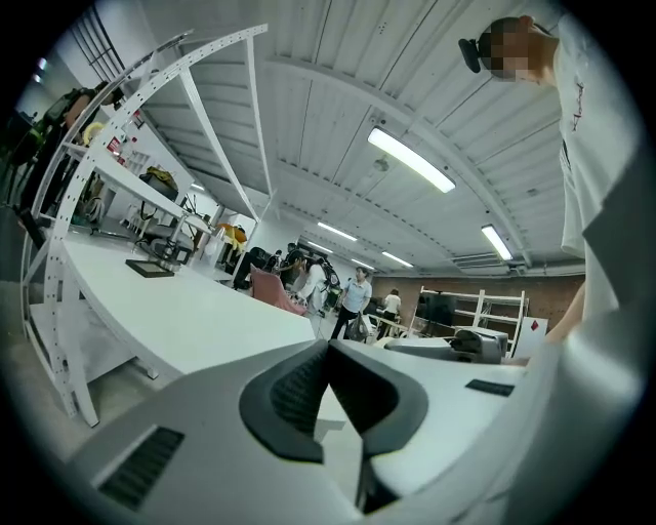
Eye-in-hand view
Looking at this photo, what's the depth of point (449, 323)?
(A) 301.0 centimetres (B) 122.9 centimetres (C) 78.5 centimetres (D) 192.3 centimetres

A

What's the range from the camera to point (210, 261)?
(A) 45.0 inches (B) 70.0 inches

B

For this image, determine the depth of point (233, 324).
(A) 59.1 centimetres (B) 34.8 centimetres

B

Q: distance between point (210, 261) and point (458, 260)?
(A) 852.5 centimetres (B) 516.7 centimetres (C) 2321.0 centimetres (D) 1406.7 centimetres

B

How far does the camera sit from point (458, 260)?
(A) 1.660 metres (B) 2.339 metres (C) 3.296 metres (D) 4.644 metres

C

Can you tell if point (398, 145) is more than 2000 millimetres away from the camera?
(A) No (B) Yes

A

